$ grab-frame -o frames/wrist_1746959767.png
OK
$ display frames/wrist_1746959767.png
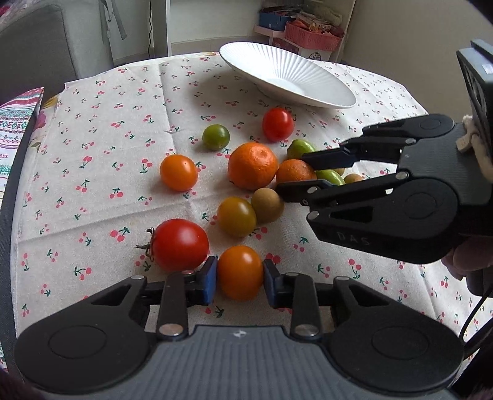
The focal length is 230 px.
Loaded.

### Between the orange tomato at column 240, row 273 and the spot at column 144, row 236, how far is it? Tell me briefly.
Looks like 8.8 centimeters.

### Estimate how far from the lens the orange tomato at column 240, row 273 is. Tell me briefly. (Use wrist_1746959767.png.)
Maybe 13.2 centimeters.

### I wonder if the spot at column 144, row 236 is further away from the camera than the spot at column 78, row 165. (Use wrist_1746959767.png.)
Nope

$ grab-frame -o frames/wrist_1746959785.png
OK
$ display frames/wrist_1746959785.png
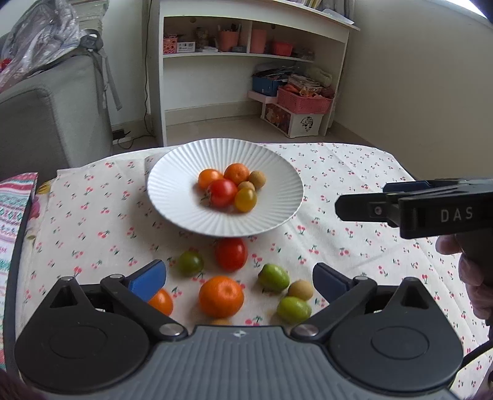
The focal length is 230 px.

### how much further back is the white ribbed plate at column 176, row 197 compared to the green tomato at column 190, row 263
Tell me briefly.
Around 5.8 centimeters deeper.

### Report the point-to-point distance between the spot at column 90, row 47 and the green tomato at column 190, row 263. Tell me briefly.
Looks like 73.7 centimeters.

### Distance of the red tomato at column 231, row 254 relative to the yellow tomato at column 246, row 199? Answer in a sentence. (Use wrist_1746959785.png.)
They're about 7.8 centimeters apart.

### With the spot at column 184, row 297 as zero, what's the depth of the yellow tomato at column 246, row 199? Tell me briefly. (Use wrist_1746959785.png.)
Roughly 6.5 centimeters farther from the camera.

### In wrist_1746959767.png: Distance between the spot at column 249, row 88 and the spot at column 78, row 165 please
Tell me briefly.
About 25.0 centimeters, straight-line.

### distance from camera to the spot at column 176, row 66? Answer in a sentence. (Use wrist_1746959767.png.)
I'd estimate 32.2 centimeters.

